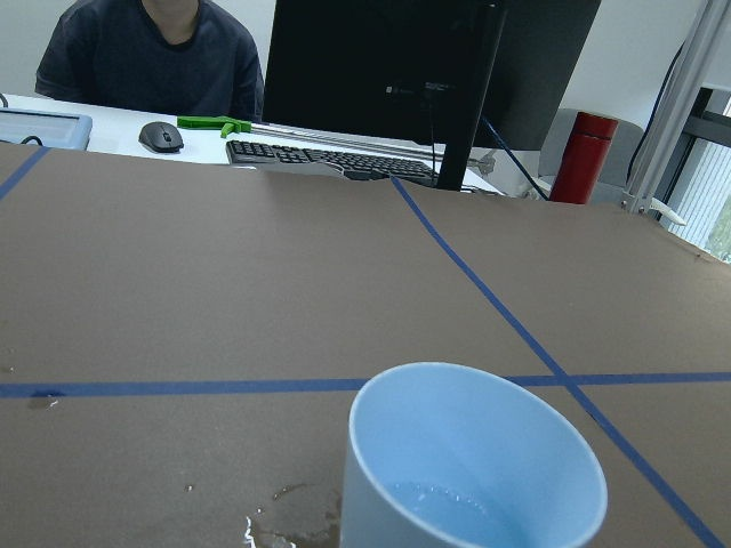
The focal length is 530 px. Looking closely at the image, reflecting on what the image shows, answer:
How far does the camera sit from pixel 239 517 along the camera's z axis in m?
0.215

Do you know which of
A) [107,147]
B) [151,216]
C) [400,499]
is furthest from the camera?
[107,147]

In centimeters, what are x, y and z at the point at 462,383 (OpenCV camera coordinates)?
(3.5, 4.0, 19.0)

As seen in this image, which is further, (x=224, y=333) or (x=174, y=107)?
(x=174, y=107)

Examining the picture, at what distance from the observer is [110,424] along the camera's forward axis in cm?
24.6

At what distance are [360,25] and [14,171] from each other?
44.9 cm

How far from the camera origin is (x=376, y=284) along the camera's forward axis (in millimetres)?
424

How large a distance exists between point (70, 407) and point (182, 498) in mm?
78

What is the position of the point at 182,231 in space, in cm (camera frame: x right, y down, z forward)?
(-15.5, -3.5, 44.5)

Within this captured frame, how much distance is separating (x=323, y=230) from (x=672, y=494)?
1.128ft

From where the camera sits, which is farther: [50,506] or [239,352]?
[239,352]

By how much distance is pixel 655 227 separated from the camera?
730mm

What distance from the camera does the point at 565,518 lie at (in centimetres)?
16.2

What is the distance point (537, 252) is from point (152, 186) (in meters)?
0.400

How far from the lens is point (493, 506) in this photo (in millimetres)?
194

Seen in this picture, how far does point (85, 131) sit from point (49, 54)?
14.45 inches

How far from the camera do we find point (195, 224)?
46.2 cm

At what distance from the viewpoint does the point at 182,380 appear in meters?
0.281

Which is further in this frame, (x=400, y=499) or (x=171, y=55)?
(x=171, y=55)

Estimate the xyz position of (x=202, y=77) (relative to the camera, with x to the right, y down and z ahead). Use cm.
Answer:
(-36.2, -43.3, 116.9)

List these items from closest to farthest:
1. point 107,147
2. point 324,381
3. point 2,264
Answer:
point 324,381 < point 2,264 < point 107,147

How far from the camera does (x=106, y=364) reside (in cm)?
28.2

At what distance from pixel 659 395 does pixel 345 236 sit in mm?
286
